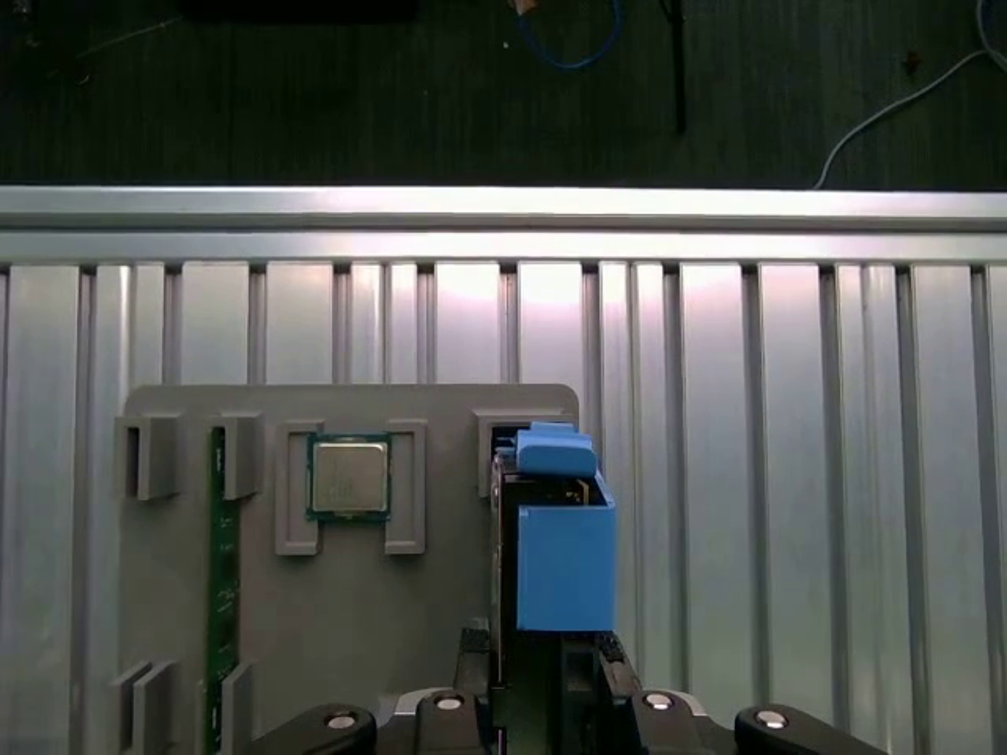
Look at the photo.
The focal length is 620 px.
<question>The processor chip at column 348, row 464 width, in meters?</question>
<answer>0.033 meters</answer>
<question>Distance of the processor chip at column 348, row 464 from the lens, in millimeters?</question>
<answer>272 millimeters</answer>
